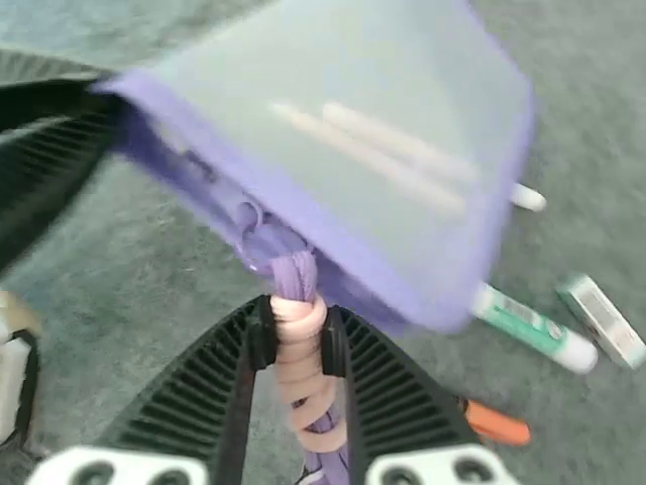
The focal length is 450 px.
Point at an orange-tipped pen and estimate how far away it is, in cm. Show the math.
Pixel: (495, 425)
Edge pixels: (489, 437), (500, 412)
Size in pixels = √((500 - 489)² + (437 - 412)²) = 27 px
Actual size ≈ 1.6 cm
Distance from the camera = focal length · actual size / size in pixels = 450 · 1.6 / 27 = 26.7 cm
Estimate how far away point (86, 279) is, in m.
0.261
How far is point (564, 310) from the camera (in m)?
0.278
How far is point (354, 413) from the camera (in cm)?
8.8
